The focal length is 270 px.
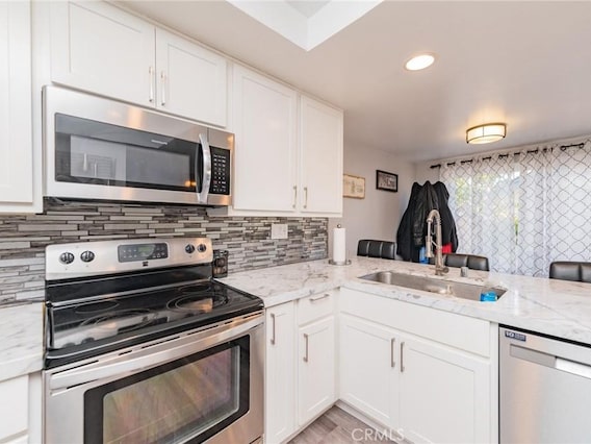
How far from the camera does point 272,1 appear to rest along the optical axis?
4.02ft

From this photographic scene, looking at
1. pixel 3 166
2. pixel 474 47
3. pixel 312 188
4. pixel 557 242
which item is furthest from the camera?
pixel 557 242

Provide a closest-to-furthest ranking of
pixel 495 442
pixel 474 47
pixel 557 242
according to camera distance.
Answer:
pixel 495 442
pixel 474 47
pixel 557 242

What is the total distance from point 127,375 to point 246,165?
1082 mm

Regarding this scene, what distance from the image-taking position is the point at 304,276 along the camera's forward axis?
5.54 ft

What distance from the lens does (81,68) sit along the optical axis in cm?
102

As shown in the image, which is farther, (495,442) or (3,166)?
(495,442)

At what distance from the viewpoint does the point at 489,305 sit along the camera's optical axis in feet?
3.70

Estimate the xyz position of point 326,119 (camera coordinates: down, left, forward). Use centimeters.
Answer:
(-77, -23, 199)

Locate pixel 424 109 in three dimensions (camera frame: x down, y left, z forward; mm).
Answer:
(-904, -1040, 2134)

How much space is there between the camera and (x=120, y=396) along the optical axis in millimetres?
852

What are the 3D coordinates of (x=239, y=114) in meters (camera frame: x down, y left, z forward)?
(-0.60, 0.31, 1.48)

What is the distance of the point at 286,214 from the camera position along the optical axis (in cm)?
174

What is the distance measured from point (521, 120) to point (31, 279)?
3542 mm

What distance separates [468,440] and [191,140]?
6.02 ft

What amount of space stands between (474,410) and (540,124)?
2.65 metres

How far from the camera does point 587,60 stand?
142 centimetres

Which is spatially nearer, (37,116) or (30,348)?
(30,348)

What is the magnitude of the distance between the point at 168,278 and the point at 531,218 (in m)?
3.88

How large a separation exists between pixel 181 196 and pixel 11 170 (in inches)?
21.2

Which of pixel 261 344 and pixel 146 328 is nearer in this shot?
pixel 146 328

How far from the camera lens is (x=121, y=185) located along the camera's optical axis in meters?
1.07

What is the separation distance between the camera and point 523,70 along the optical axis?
1.53 m
